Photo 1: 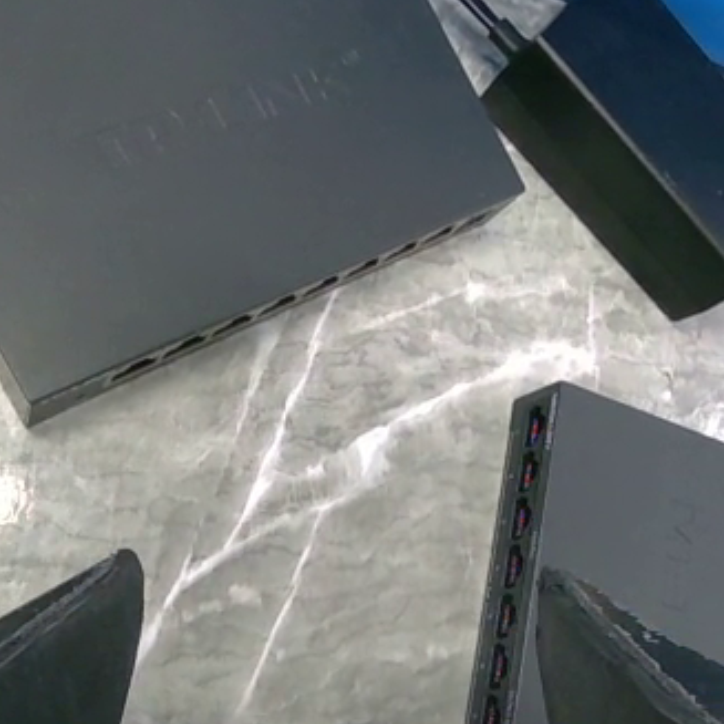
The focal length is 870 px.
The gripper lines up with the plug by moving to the right.
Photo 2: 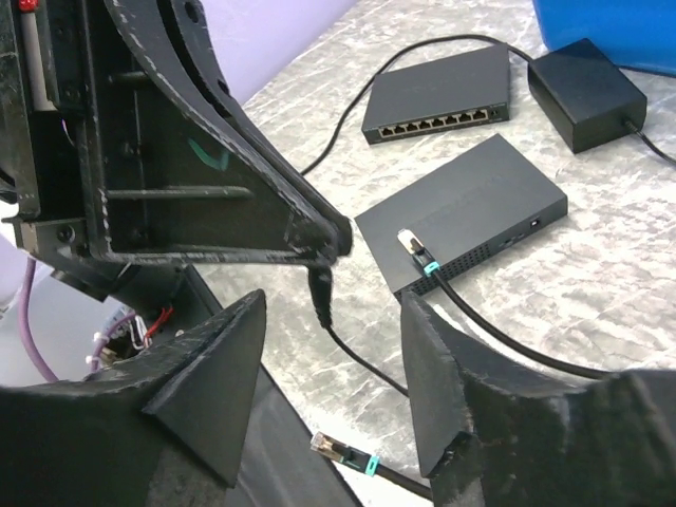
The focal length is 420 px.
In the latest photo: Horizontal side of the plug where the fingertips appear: left
